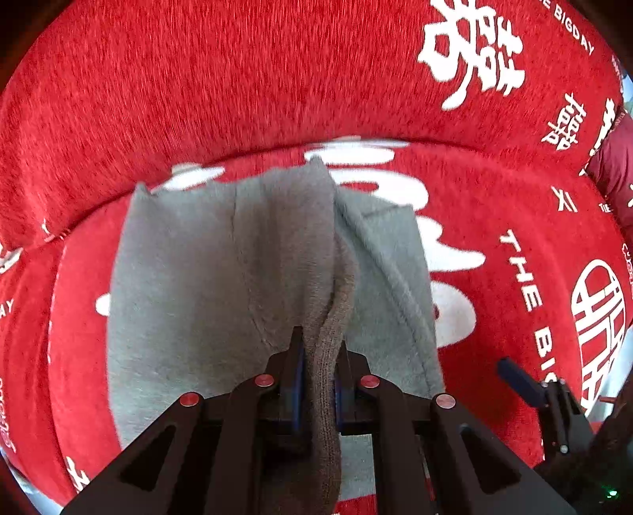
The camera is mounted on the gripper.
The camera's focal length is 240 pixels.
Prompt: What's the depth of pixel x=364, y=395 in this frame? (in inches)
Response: 2.8 inches

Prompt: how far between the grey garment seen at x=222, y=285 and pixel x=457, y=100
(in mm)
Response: 305 millimeters

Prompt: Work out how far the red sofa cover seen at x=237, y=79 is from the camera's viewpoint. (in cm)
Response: 14.9 centimeters

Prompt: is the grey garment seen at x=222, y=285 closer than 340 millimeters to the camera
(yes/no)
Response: Yes

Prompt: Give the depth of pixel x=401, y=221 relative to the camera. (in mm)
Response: 204 millimeters

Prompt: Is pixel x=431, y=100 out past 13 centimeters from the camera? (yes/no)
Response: Yes

